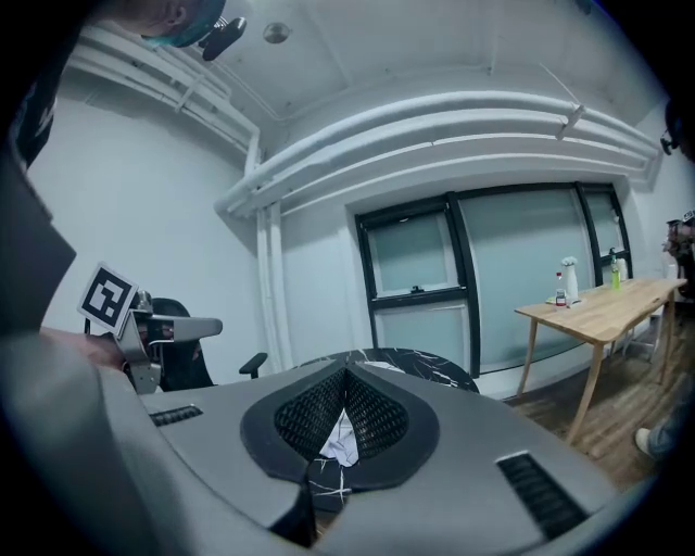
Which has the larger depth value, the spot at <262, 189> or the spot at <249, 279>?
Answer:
spot at <249, 279>
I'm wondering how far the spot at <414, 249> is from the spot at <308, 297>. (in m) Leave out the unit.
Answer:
1.03
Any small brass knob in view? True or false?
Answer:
false
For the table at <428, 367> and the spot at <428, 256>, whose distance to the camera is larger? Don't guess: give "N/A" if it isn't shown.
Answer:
spot at <428, 256>
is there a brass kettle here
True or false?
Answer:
false
